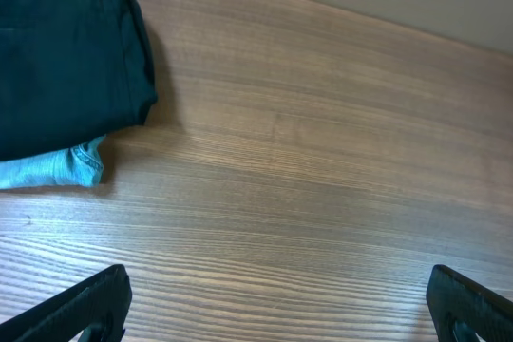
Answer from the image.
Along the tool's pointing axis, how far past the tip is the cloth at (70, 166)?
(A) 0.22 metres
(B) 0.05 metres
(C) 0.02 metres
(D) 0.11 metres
A
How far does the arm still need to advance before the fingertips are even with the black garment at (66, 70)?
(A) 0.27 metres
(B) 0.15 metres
A
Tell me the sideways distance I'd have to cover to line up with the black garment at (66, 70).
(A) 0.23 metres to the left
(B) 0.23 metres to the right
A
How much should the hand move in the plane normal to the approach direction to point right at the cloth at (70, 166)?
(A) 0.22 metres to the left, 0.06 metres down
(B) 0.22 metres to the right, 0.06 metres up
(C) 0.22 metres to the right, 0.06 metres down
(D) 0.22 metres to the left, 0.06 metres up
A
